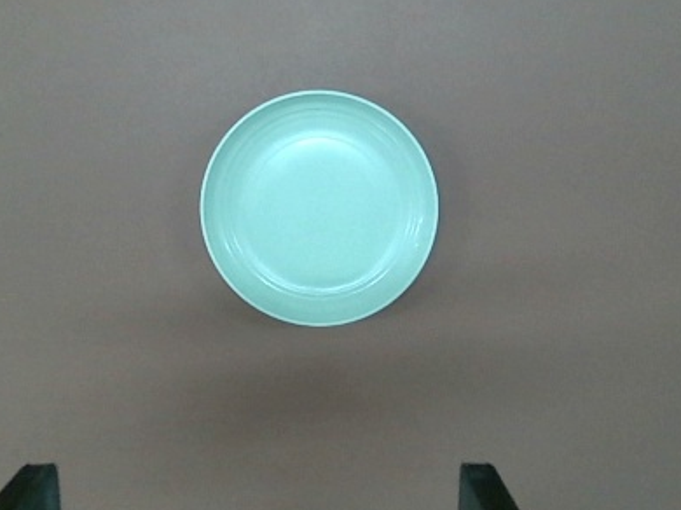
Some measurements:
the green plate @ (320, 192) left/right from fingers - Right 2.4 centimeters.
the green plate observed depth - 58.2 centimeters.
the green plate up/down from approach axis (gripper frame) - Up 5.0 centimeters.
